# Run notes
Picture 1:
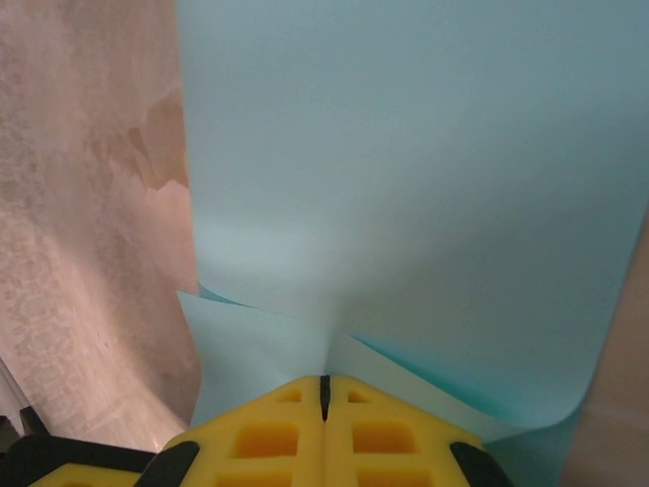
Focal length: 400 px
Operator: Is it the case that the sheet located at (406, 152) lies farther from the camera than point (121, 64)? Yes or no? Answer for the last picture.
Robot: No.
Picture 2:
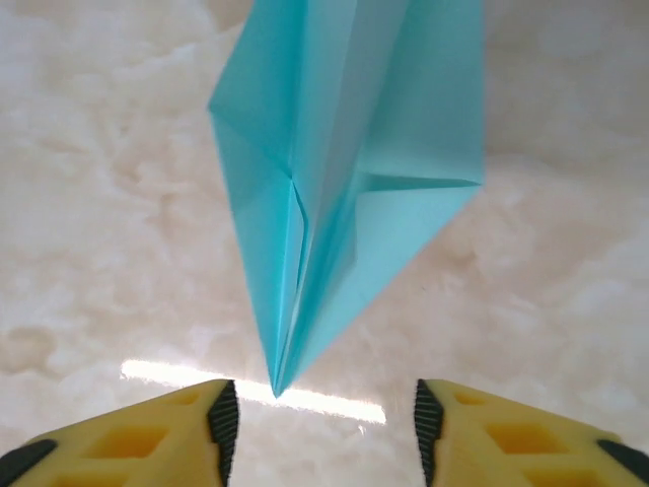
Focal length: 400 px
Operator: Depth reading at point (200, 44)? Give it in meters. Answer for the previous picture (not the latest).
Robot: 0.101 metres.
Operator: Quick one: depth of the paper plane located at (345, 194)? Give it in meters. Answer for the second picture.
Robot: 0.171 metres.
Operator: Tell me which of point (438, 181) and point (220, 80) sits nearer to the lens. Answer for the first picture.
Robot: Point (438, 181).
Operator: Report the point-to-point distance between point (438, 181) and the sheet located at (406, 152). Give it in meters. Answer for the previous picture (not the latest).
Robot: 0.008 metres.
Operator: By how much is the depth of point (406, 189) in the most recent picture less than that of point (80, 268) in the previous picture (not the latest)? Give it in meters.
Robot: 0.035 metres.
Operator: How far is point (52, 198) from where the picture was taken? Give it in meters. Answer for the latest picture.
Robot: 0.184 metres.
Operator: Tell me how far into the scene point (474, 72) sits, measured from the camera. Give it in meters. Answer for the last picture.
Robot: 0.161 metres.
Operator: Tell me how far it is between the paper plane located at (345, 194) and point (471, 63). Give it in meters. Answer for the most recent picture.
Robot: 0.073 metres.
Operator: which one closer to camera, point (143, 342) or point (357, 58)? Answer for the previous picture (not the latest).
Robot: Point (357, 58).
